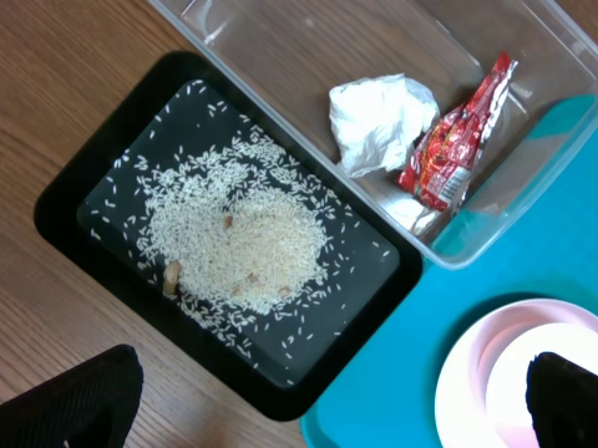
How far is pixel (127, 214) from where the picture was taken?
=> about 14.4 in
depth of pixel (87, 116)
=> about 14.5 in
distance from pixel (302, 325) to pixel (122, 30)?
=> about 11.9 in
Along the viewing direction, how far away is pixel (348, 168)?
=> about 12.4 in
Does pixel (564, 232) lie beyond 6 in of the camera? Yes or no?
=> yes
Quick one: depth of pixel (302, 325)?
=> about 14.4 in
